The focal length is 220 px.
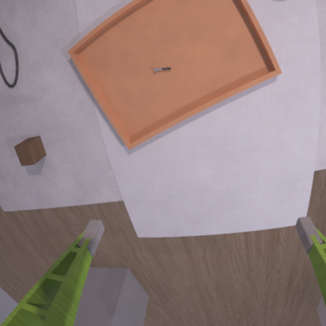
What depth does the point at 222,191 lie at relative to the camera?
1.100ft

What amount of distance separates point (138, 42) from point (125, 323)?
1.842 meters

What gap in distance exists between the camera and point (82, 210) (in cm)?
149.3

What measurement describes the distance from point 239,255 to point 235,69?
150.2 cm

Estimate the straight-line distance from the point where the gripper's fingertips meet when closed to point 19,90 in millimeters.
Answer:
379

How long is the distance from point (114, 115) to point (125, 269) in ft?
5.669

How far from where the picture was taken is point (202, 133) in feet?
0.976

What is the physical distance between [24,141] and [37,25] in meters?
0.194

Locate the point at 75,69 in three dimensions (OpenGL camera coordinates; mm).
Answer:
(-131, 134, -289)

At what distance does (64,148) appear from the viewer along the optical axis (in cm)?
35.5

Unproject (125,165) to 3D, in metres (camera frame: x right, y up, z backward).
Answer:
(-0.059, -0.005, -0.346)

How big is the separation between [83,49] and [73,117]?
10.5cm

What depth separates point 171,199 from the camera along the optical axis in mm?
359

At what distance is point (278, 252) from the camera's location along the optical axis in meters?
1.379

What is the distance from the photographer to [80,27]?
0.259m

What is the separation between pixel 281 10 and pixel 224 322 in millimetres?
2824

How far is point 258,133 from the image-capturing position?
0.281m

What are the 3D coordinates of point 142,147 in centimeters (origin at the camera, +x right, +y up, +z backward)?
(-3.1, 2.2, -32.5)

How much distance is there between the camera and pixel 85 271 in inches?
3.82
